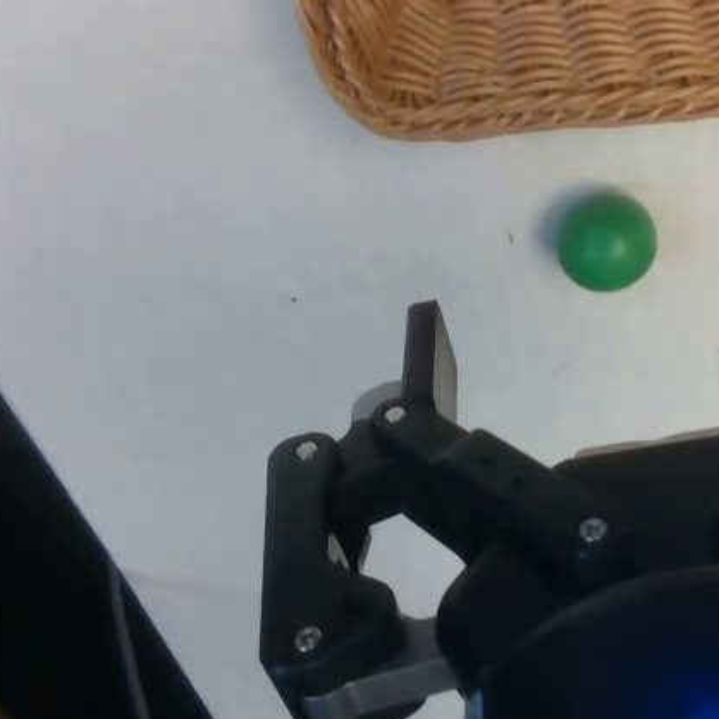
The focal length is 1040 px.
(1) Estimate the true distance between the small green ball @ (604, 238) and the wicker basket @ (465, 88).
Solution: The distance of the small green ball from the wicker basket is about 95 mm.
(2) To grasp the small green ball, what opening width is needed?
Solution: The small green ball has a width of 42 mm.
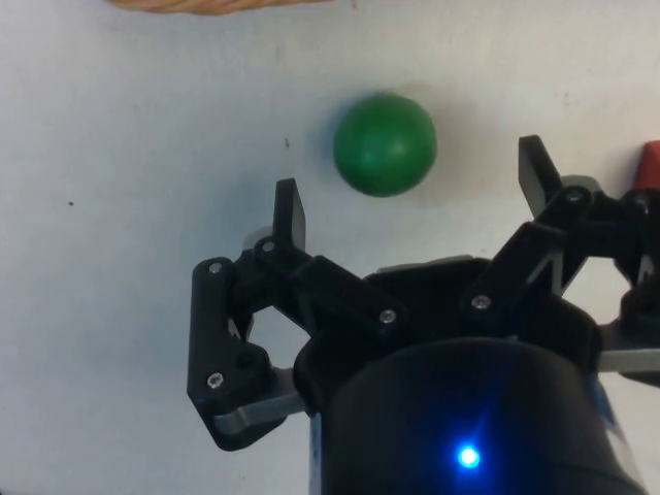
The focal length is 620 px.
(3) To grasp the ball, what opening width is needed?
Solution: The ball has a width of 43 mm.
